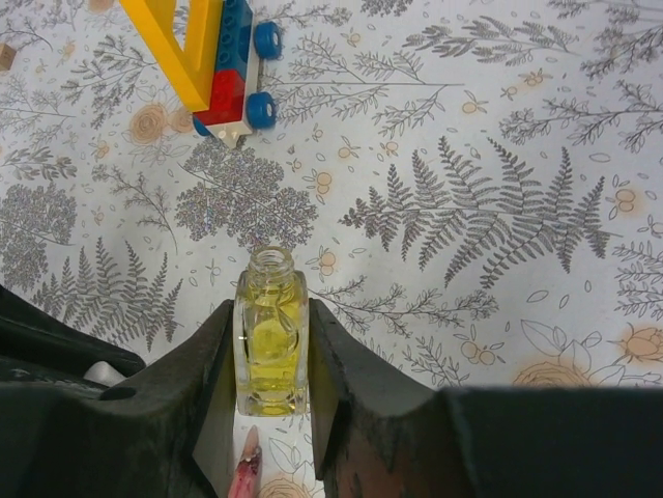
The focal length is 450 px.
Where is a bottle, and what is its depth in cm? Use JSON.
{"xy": [271, 285], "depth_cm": 12.0}
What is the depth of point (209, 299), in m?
0.34
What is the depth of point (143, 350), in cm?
34.6
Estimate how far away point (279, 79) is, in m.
0.36
